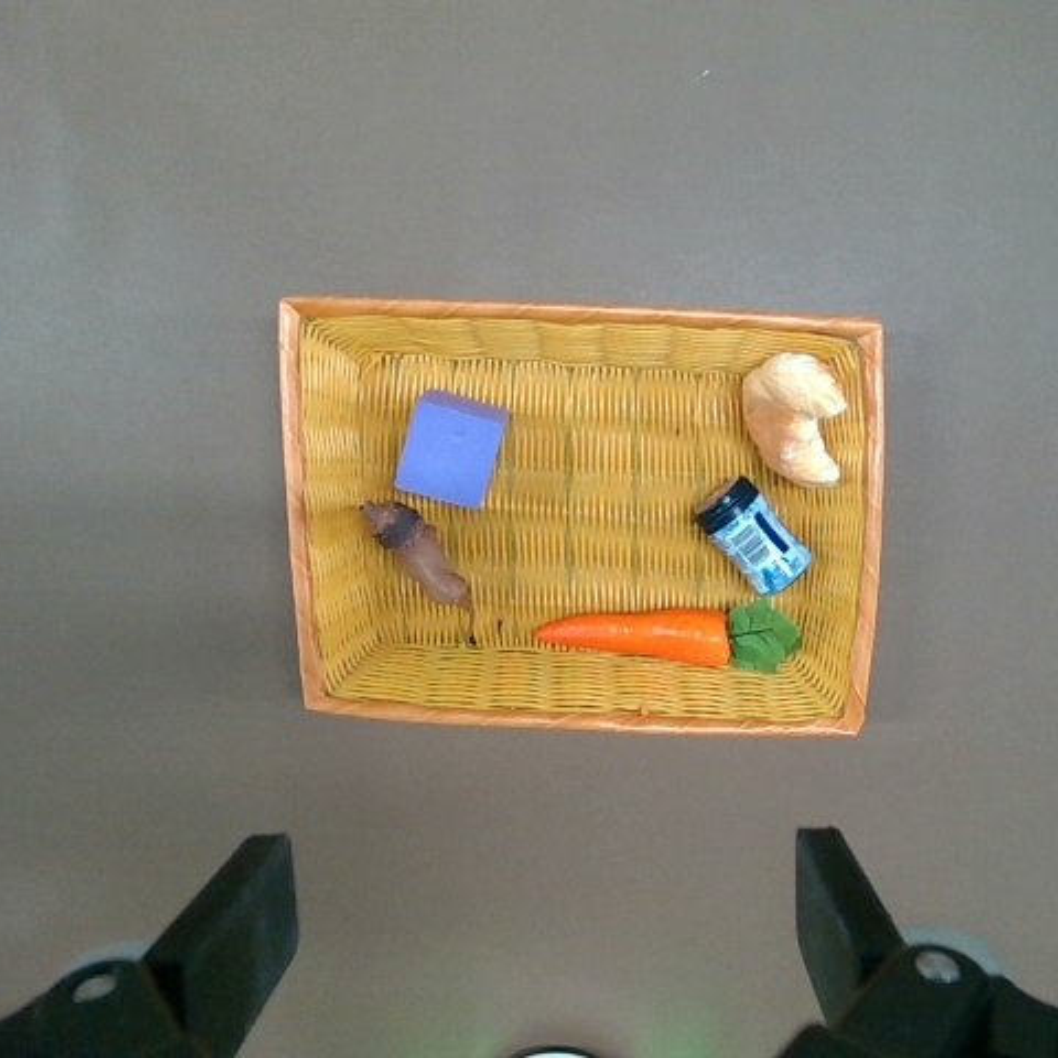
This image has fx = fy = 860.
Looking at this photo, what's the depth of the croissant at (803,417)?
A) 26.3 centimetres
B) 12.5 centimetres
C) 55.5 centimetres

C)

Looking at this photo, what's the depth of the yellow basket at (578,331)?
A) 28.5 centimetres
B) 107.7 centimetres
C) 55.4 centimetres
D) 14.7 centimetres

C)

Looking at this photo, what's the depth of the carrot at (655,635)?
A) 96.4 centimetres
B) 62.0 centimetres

B)

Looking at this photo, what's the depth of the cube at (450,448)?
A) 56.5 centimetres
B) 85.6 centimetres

A)

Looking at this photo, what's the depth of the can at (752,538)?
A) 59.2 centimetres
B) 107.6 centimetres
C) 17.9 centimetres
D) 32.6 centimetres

A)

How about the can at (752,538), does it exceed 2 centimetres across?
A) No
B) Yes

B)

